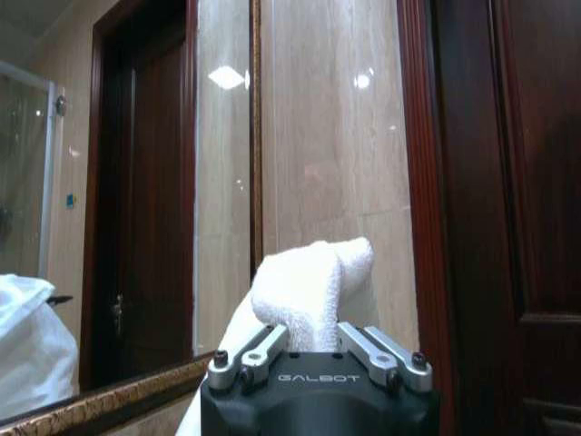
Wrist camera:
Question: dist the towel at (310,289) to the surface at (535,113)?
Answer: About 72.3 centimeters.

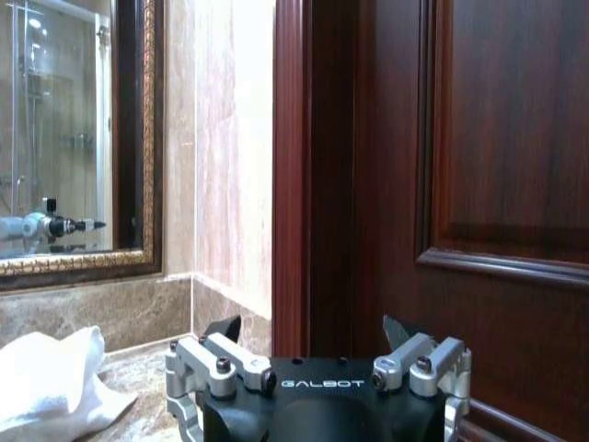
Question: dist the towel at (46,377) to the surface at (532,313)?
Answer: About 58.4 centimeters.

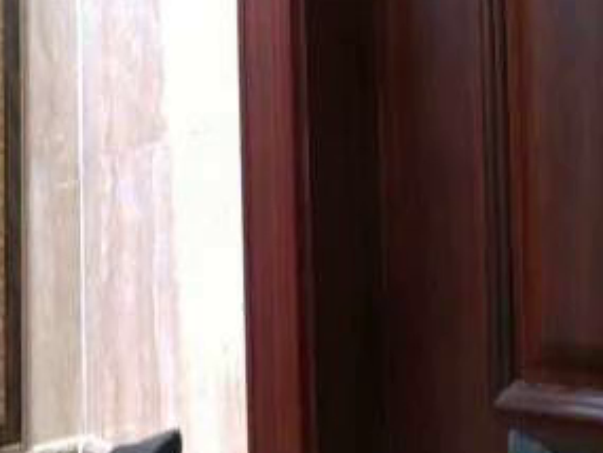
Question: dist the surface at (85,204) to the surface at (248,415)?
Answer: About 38.9 centimeters.

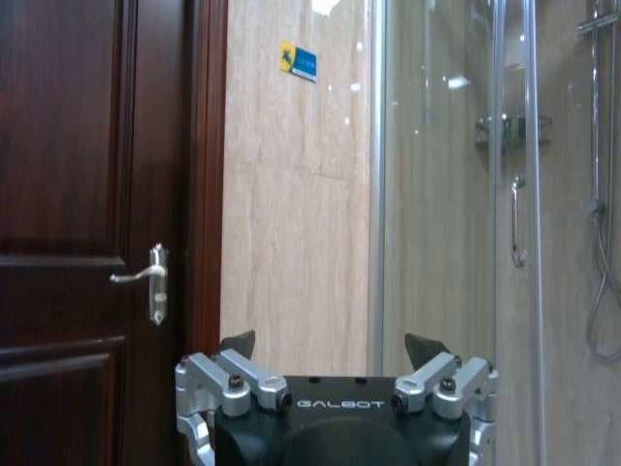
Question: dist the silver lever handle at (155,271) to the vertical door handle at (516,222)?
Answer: About 82.5 centimeters.

